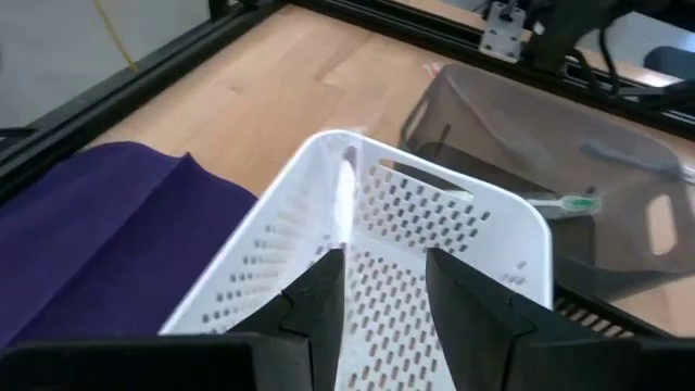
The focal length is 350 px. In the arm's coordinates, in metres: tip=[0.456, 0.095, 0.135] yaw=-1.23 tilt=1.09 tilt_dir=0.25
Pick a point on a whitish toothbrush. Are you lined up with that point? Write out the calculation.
Whitish toothbrush: at (342, 206)
Spot straight below the gripper: (331, 379)
Gap right in the picture ≈ -0.005 m, ignoring height (the point only appears right of the landing spot because of the viewpoint)
Gap up in the picture ≈ 0.074 m
Picture right, in the arm's axes = (cos(yaw), sin(yaw)) = (cos(-1.23), sin(-1.23)) = (0.334, -0.942)
Picture up, in the arm's axes = (-sin(yaw), cos(yaw)) = (0.942, 0.334)
Move = gap right × picture right + gap up × picture up = -0.005 × (0.334, -0.942) + 0.074 × (0.942, 0.334) = (0.068, 0.029) m
Goal = tip + move = (0.456, 0.095) + (0.068, 0.029) = (0.524, 0.124) m
Distance to move = √(0.068² + 0.029²) = 0.074 m
Lined up (within 0.02 m)? 0.074 ≥ 0.02, so no
